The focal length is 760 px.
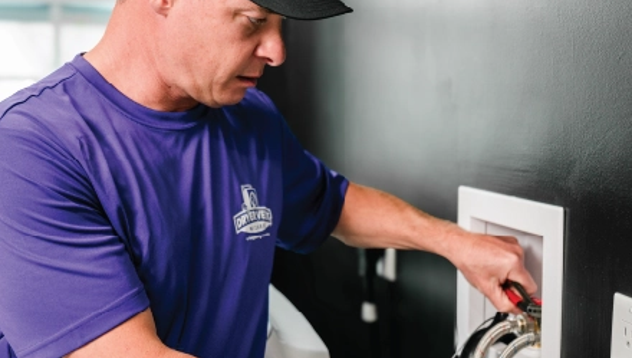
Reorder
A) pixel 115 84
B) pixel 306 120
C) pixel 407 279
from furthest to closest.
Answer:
pixel 306 120, pixel 407 279, pixel 115 84

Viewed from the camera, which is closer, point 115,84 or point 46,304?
point 46,304

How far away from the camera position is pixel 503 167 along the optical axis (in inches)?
47.0

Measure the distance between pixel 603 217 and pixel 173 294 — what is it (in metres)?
0.61

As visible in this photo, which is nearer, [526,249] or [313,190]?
[526,249]

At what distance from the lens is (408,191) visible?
1.61m

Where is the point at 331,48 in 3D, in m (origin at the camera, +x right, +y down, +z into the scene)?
(0.04, -0.35, 2.06)

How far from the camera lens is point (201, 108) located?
121 centimetres

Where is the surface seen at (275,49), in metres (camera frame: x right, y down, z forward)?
(-0.06, -0.18, 1.08)

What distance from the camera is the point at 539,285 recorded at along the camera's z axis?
44.8 inches

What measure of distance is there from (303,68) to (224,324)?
4.23ft

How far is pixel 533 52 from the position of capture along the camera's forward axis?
1.08 meters

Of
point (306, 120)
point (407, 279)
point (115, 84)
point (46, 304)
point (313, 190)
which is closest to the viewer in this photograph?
point (46, 304)

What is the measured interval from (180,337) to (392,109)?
0.73 metres

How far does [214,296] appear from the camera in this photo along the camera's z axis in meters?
1.19

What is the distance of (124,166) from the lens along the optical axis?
1.07 m

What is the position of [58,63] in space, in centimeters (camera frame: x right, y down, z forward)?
(-96, -43, 290)

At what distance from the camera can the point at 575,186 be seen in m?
1.00

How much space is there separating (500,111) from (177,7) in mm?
514

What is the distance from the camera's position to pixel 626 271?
0.91m

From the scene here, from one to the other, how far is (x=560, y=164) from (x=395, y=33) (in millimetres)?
650

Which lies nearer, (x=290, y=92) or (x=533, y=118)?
(x=533, y=118)

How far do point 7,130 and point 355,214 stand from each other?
0.65 m
